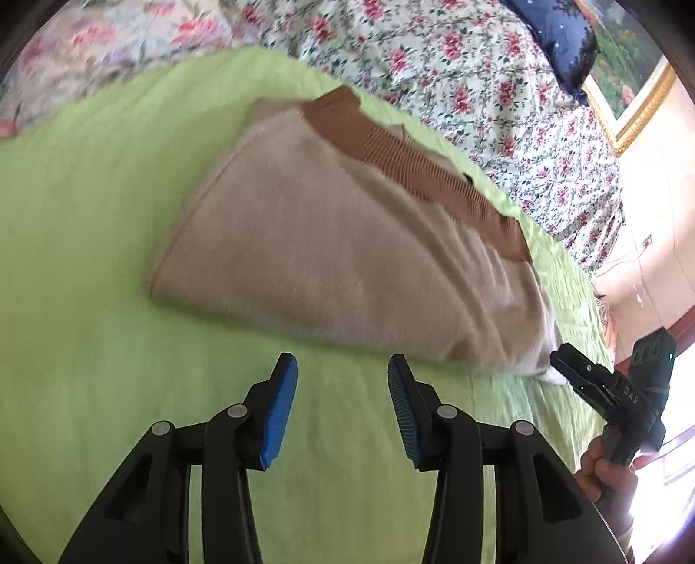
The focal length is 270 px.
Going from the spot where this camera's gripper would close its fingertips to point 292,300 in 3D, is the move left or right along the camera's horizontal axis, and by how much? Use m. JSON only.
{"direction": "left", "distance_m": 0.027}

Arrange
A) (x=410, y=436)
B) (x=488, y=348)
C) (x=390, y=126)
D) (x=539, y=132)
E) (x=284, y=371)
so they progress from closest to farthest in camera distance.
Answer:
(x=410, y=436) < (x=284, y=371) < (x=488, y=348) < (x=390, y=126) < (x=539, y=132)

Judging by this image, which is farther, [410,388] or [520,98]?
[520,98]

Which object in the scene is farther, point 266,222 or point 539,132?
point 539,132

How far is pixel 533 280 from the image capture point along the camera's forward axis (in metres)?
0.31

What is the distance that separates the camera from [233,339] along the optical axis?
0.13m

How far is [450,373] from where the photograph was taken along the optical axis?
198 millimetres

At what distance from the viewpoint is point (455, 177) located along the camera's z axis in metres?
0.33

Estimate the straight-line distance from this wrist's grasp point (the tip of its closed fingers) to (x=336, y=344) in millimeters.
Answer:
31

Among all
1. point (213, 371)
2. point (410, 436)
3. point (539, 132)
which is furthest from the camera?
point (539, 132)

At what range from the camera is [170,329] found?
12.0cm

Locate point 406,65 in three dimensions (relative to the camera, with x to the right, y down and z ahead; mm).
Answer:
(114, -396, 335)

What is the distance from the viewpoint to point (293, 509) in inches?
3.88

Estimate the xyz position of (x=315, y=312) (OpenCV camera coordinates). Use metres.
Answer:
(-0.015, 0.012, 0.151)

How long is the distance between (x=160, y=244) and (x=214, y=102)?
7.81 inches

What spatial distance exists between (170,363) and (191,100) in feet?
0.90

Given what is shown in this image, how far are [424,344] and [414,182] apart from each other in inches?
7.06

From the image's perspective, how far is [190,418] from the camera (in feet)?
0.34

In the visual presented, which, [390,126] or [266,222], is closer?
[266,222]

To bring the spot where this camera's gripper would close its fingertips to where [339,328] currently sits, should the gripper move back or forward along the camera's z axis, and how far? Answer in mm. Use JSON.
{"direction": "forward", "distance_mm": 26}

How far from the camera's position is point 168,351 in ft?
0.37

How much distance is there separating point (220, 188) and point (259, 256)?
0.06m

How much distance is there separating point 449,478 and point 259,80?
41.2 centimetres

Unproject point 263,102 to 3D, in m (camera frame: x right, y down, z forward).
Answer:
(-0.089, -0.216, 0.243)

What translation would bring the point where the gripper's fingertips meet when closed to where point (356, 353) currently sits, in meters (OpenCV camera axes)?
(0.010, 0.004, 0.034)

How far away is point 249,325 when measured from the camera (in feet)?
0.47

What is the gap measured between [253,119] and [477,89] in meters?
0.42
